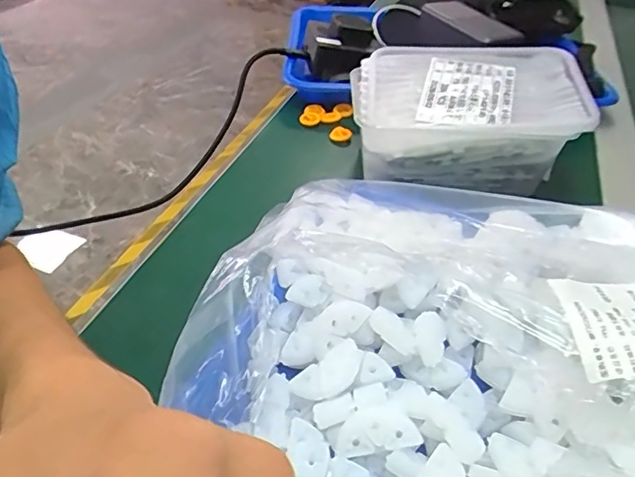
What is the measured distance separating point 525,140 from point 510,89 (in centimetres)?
5.7

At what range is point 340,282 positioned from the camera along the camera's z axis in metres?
0.316

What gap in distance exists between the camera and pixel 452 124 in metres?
0.429

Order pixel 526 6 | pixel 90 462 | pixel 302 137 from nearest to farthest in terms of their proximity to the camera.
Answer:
pixel 90 462 → pixel 302 137 → pixel 526 6

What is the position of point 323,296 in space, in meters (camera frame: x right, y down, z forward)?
(0.003, 0.032, 0.317)

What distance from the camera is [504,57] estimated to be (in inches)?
18.93

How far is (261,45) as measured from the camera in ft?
8.815

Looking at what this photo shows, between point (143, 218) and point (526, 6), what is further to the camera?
point (143, 218)

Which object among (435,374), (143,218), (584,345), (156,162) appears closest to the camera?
(584,345)

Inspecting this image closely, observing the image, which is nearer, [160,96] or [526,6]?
[526,6]

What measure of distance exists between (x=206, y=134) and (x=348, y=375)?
160.1 centimetres

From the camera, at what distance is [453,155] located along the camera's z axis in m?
0.423

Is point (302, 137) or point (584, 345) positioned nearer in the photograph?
point (584, 345)

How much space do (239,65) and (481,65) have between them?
6.227 ft

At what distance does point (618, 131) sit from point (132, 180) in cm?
130.9

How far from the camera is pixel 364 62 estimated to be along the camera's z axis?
1.598 ft

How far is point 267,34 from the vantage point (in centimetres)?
268.6

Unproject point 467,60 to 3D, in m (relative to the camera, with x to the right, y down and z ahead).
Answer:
(0.124, -0.147, 0.468)

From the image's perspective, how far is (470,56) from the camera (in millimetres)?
470

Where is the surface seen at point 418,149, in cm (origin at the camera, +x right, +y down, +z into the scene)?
(7.5, -6.6, 42.0)

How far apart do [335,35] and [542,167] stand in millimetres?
259

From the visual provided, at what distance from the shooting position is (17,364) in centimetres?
19.8

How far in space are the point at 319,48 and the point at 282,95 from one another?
1384 mm
